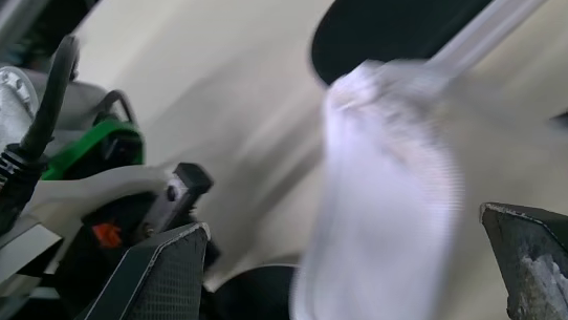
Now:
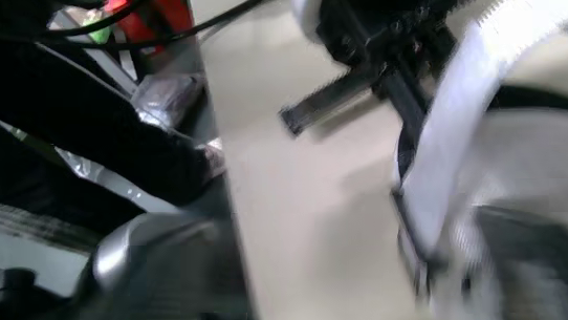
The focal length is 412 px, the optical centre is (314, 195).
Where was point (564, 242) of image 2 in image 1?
on the gripper
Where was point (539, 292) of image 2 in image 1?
on the gripper
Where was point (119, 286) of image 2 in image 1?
on the gripper
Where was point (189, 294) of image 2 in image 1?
on the gripper
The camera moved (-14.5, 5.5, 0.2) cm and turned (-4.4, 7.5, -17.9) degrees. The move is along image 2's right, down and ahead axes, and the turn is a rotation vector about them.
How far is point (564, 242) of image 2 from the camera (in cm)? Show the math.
Same point in image 1: it moves with the camera, so can't triangulate
Depth by eye ≈ 7.5 cm
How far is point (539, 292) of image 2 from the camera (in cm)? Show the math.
Same point in image 1: it moves with the camera, so can't triangulate
Depth by eye ≈ 7.5 cm
